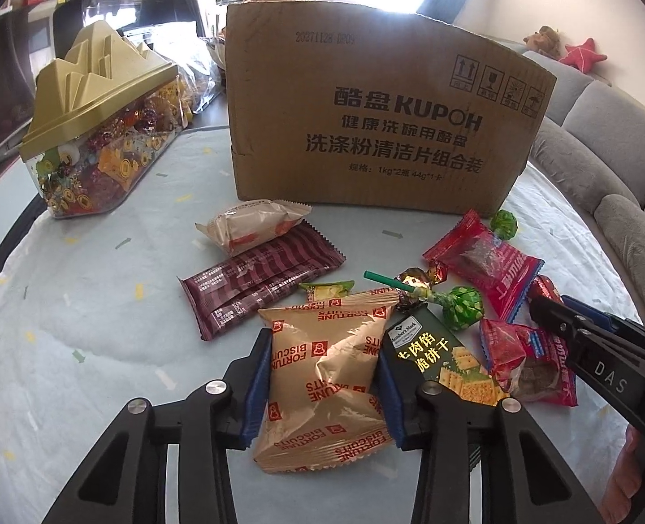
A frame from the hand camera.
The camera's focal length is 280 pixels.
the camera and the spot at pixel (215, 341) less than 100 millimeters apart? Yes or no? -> No
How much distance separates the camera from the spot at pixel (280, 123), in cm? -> 15.7
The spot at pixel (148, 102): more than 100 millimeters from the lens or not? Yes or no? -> Yes
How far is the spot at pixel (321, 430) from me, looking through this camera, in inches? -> 3.4
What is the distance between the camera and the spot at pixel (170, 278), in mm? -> 156
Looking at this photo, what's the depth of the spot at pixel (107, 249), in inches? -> 6.6
